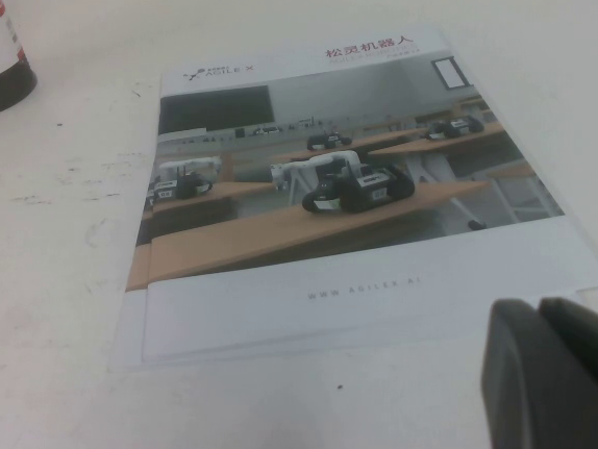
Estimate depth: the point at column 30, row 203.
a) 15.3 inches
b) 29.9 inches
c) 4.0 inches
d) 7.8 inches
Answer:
a
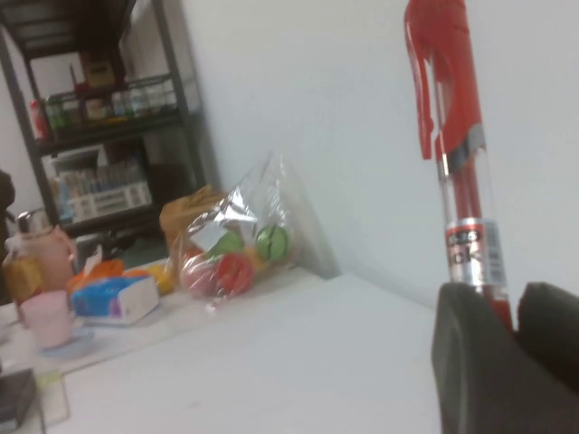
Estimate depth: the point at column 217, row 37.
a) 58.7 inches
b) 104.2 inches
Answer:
a
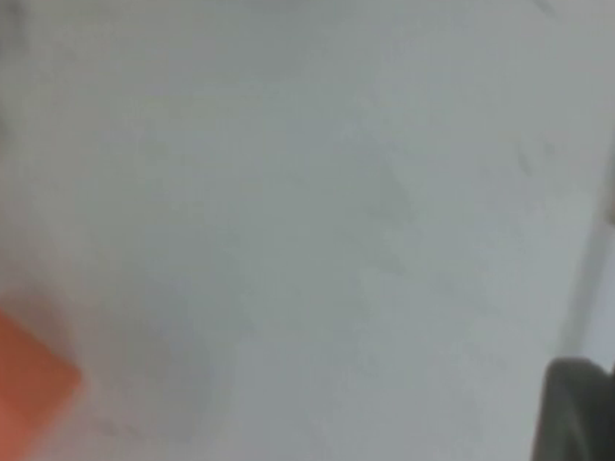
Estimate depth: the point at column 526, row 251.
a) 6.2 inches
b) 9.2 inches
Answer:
b
